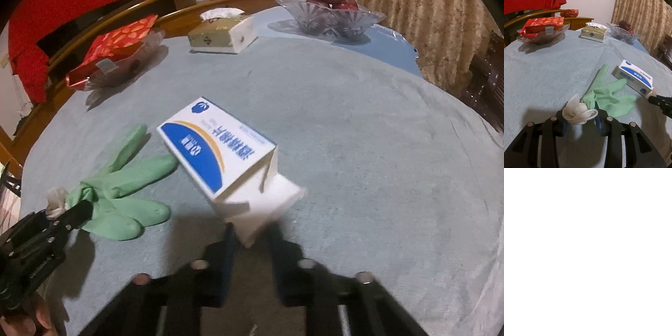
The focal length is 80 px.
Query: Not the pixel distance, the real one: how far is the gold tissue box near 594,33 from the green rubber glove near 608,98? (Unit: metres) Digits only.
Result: 0.319
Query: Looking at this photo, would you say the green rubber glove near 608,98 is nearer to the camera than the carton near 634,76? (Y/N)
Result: Y
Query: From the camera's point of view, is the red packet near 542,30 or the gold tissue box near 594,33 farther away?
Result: gold tissue box
